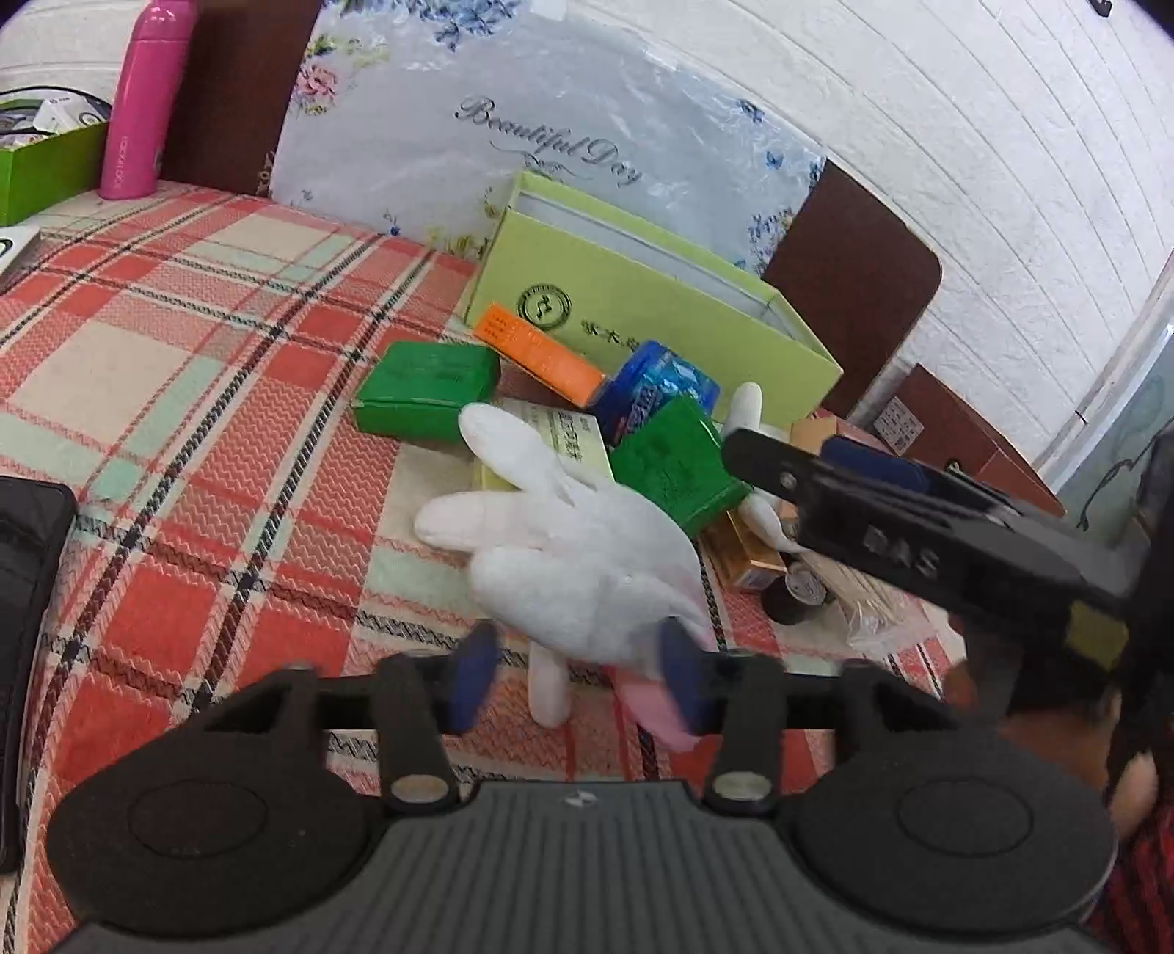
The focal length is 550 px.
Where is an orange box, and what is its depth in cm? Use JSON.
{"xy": [540, 357], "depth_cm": 24.6}
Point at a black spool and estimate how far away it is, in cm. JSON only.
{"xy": [797, 591], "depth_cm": 27.5}
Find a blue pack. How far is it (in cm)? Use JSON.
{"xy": [657, 390], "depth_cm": 29.6}
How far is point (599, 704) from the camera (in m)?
0.20
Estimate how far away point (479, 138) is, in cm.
39.2
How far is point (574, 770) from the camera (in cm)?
17.0
